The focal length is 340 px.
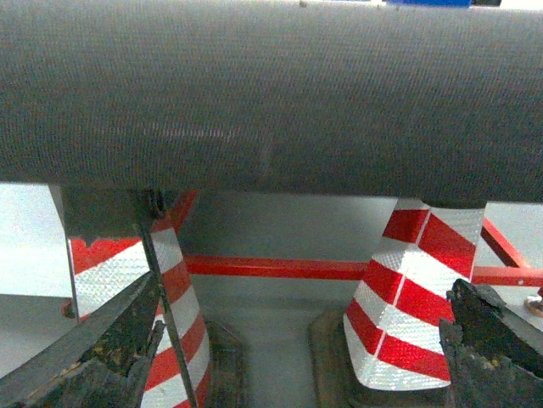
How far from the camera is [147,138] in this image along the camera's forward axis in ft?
0.441

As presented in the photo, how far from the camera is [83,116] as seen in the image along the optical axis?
0.130 m

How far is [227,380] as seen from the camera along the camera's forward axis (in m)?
0.756

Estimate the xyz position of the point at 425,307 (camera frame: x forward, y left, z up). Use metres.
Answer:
(0.619, -0.264, -0.171)

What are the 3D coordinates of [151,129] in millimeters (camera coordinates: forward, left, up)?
(133, 50, 32)

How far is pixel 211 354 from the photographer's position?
0.798m

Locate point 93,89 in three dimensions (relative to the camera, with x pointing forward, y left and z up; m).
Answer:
(0.126, 0.069, 0.046)

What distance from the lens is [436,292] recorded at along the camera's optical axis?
60.7 cm

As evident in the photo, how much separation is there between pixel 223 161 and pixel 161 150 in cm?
2.5

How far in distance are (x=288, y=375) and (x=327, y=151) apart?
2.678ft

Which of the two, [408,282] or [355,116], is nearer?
[355,116]

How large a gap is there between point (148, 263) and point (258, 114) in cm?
39.6

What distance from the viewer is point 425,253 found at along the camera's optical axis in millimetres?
576

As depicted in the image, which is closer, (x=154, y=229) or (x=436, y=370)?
(x=154, y=229)

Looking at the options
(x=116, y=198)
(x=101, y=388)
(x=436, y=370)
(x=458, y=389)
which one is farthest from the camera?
(x=436, y=370)

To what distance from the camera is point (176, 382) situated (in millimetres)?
577

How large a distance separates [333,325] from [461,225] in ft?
1.656

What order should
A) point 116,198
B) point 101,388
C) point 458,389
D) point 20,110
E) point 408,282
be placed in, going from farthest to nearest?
1. point 408,282
2. point 116,198
3. point 20,110
4. point 458,389
5. point 101,388

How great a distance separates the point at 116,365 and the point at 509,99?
155mm

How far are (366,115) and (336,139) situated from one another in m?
0.015

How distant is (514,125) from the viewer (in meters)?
0.133

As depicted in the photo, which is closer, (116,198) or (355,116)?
(355,116)

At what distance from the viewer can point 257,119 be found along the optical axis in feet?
0.431
